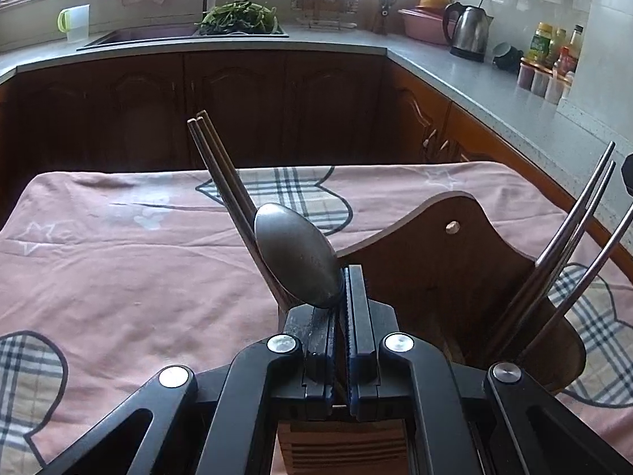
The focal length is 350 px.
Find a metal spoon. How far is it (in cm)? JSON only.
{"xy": [297, 254], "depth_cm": 8.8}
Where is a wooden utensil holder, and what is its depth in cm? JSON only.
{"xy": [433, 263], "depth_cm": 15.2}
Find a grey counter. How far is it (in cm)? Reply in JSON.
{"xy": [467, 81], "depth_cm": 90.5}
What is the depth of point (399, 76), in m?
1.098
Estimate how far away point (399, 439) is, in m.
0.129
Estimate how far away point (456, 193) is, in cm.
14.2
